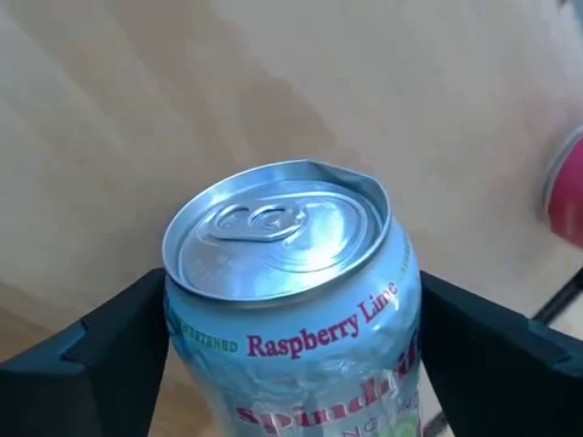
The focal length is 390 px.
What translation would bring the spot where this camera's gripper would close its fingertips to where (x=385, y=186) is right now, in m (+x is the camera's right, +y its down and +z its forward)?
(0.035, -0.031, 0.048)

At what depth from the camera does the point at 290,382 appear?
7.3cm

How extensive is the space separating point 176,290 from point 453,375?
0.061 meters

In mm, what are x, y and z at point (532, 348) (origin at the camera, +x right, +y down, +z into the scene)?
(39, 21, 67)

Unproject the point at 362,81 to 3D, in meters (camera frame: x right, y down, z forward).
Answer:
(0.024, -0.046, 0.137)

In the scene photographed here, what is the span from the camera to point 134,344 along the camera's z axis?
0.074 meters

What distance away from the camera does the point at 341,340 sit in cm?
7.3

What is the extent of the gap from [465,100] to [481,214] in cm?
5.5

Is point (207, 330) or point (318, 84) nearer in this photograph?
point (207, 330)

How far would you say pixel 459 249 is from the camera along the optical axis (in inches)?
7.42

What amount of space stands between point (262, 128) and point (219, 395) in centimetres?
8.3

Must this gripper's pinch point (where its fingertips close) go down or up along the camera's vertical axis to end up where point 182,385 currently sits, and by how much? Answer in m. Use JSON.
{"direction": "down", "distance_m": 0.074}

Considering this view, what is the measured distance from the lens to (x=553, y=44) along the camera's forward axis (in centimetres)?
16.2

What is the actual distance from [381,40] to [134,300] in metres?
0.112

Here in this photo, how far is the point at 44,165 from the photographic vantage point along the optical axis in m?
0.108

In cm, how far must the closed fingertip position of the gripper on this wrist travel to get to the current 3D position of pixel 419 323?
3.3

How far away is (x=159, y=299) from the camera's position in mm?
87

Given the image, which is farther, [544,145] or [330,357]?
[544,145]

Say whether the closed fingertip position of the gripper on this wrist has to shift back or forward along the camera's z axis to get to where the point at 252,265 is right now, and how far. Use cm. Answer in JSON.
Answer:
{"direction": "back", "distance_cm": 3.1}

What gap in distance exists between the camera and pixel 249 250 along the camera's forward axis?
82 mm

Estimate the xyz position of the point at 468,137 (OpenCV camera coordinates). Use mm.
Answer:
(70, -32, 164)

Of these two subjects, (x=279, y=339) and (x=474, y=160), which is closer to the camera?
(x=279, y=339)

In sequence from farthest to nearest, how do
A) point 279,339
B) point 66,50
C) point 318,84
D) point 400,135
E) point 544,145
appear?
1. point 544,145
2. point 400,135
3. point 318,84
4. point 66,50
5. point 279,339

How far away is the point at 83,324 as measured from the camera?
69 millimetres

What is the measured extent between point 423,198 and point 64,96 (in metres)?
0.135

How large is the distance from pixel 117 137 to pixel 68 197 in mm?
24

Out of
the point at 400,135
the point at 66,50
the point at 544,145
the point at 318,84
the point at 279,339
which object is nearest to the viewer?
the point at 279,339
